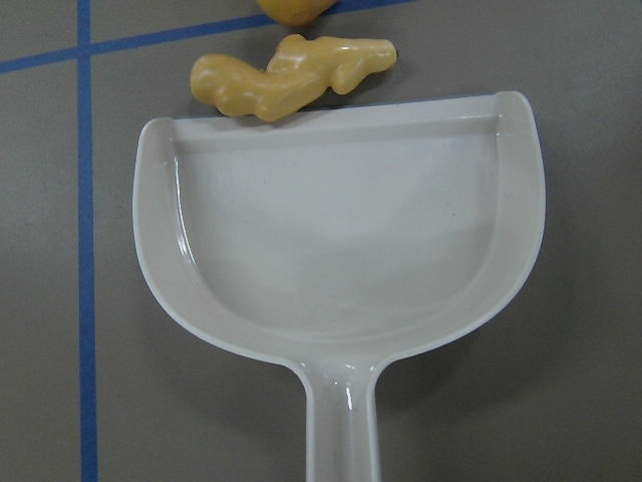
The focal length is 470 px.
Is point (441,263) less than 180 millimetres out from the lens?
No.

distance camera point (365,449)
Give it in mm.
202 millimetres.

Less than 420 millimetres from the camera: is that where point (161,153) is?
Yes.

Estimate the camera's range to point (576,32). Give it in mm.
313 millimetres.

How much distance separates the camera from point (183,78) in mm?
328 millimetres.

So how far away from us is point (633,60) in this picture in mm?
305 millimetres.

